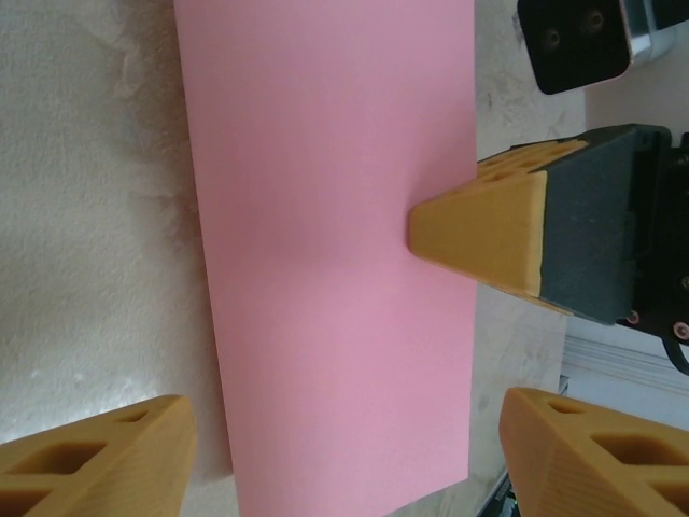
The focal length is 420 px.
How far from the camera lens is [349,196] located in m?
0.121

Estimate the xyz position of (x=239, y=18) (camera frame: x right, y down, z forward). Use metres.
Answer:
(-0.025, -0.060, 0.105)

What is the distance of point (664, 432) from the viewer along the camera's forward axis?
6.9cm

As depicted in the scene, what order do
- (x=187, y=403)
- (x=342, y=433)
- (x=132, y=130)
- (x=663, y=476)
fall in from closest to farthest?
(x=663, y=476), (x=187, y=403), (x=132, y=130), (x=342, y=433)

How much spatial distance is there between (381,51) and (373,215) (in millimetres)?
46

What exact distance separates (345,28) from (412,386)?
11.2 cm

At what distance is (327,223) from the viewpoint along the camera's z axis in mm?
120

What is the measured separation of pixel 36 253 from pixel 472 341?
135 mm

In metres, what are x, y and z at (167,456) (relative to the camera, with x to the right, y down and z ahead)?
(-0.034, 0.039, 0.081)

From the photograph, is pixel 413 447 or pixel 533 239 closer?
pixel 533 239

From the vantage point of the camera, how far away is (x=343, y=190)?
0.120 m

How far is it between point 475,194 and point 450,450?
97mm

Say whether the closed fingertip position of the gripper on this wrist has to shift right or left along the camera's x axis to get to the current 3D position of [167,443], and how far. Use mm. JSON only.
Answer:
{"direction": "left", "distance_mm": 35}

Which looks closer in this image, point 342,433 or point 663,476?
point 663,476

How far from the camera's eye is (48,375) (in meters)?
0.106

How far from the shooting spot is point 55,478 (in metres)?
0.060

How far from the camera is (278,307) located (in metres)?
0.122

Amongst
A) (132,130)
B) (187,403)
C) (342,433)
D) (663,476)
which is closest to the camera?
(663,476)

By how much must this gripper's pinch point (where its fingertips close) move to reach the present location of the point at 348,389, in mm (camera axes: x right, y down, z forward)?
(2, 8, 39)

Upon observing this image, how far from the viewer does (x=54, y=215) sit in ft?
0.337

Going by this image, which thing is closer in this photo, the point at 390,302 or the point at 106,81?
the point at 106,81

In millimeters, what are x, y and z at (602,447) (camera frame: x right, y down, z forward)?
(44, 32, 70)

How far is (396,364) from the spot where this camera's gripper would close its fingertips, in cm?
4.8

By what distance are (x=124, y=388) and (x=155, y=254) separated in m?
0.040

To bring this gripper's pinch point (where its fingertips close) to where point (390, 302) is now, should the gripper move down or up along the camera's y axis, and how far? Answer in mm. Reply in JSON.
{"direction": "up", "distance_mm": 20}

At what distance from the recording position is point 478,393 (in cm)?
36.1

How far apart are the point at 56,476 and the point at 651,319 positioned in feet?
0.534
